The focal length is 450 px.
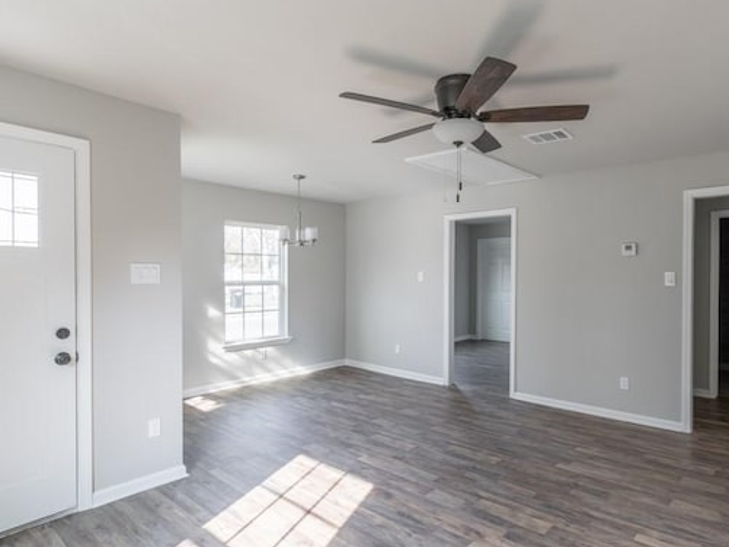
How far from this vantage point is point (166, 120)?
313cm

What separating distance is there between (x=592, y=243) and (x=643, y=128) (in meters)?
1.50

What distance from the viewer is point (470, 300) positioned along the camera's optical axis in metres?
9.50

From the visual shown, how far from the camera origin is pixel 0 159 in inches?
99.1

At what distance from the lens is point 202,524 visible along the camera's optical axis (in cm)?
257

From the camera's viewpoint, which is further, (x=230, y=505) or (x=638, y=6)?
(x=230, y=505)

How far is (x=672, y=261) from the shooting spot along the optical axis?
393 cm

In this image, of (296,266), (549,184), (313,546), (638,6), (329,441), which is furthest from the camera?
(296,266)

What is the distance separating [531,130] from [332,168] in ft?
6.68

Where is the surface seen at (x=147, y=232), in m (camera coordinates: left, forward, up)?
(1.39, 3.04, 0.27)

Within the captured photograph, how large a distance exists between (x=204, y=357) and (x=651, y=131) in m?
4.95

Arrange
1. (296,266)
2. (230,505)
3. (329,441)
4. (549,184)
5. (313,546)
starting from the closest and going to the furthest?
(313,546), (230,505), (329,441), (549,184), (296,266)

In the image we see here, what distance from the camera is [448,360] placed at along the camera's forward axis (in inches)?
221

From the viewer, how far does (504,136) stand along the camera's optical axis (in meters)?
3.39

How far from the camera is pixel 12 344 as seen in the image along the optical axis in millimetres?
2553

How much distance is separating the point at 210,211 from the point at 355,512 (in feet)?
12.9

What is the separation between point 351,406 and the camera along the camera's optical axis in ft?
15.6

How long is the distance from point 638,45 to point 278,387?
4.86 metres

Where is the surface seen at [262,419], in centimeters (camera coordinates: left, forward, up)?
(95, 435, -139)

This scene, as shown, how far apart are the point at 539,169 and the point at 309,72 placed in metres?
2.84

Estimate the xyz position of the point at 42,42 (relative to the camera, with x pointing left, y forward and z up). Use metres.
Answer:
(1.52, 2.28, 1.09)

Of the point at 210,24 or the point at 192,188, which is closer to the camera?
the point at 210,24

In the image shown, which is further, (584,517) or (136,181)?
(136,181)
